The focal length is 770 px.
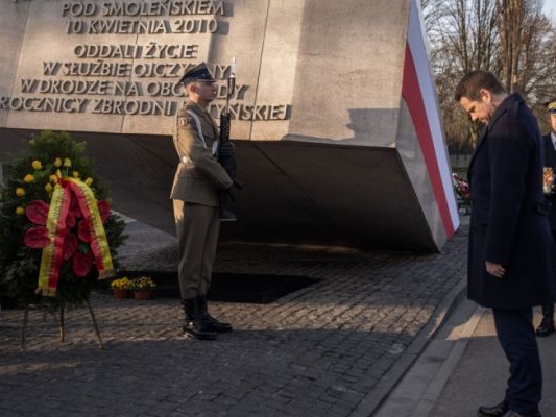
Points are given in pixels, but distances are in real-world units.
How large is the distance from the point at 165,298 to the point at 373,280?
8.19 feet

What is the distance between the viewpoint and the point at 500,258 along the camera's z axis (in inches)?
164

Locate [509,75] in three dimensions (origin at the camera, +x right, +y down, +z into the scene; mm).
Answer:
(11182, -6432, 37780)

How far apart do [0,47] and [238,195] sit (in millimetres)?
3353

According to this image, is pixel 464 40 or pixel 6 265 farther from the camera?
pixel 464 40

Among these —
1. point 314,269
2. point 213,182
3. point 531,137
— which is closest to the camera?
point 531,137

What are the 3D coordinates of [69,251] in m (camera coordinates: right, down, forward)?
(-1.43, 0.30, 5.24)

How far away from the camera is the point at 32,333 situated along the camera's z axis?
606cm

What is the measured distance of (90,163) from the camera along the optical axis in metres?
5.76

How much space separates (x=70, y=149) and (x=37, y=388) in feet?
6.06

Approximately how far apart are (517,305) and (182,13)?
5061 mm

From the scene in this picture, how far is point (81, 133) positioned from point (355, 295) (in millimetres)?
3328

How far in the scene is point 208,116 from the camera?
19.8 feet

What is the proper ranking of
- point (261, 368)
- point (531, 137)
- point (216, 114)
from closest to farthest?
point (531, 137)
point (261, 368)
point (216, 114)

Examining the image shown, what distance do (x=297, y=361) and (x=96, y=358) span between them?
1376 millimetres

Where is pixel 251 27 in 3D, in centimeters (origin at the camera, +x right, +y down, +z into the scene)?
(-26, -182, 772)

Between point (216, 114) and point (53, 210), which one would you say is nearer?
point (53, 210)

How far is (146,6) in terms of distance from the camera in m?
8.09

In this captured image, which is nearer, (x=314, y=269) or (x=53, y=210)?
(x=53, y=210)

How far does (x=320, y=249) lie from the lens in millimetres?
11798

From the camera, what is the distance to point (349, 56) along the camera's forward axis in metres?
7.44

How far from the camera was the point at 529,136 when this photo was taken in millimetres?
4212

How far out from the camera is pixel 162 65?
787 cm
